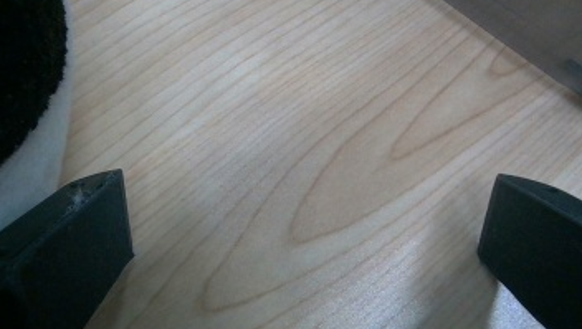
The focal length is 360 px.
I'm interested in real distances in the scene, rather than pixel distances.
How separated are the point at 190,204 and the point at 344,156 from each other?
0.047 metres

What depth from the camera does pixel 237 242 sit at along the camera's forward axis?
9.4 cm

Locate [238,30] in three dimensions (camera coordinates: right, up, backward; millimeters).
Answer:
(-19, 48, -128)

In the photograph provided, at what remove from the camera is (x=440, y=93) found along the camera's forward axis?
120mm

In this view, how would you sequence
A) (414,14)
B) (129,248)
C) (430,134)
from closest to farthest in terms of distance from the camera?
(129,248), (430,134), (414,14)

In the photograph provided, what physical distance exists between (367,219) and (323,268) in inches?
0.74

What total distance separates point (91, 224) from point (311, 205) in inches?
2.19

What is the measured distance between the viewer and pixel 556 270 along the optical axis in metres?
0.068

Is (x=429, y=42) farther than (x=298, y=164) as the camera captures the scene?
Yes

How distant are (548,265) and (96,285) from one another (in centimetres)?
8.8

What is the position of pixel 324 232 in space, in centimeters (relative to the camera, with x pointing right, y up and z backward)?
(0.9, -1.8, -9.7)

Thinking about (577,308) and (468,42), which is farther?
(468,42)

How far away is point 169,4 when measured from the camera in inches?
5.19

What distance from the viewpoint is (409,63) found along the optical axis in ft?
0.411

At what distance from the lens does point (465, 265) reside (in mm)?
96

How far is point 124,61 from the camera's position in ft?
0.390

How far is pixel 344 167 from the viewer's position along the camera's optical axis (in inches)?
4.18

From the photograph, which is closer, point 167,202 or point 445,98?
point 167,202

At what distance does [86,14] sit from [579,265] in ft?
0.519

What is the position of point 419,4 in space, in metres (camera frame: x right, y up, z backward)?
(0.048, 0.060, -0.138)

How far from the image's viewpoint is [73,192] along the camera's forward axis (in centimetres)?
6.9

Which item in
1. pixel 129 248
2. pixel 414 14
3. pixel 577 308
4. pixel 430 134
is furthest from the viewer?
pixel 414 14

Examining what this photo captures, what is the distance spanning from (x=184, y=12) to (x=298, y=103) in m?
0.057
